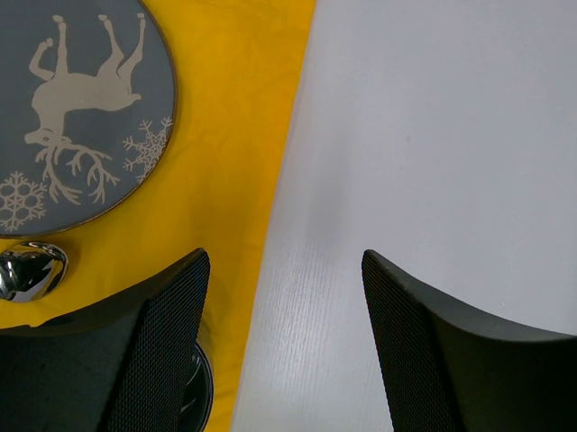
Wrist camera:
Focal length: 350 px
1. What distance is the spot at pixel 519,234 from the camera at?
33.8 cm, roughly.
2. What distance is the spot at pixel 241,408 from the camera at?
27.8 cm, roughly.
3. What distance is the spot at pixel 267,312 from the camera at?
28.7 cm, roughly.
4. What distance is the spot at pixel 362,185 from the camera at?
30.8 cm, roughly.
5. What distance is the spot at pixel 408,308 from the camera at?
9.2 cm, roughly.
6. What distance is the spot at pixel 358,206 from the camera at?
30.7 cm, roughly.
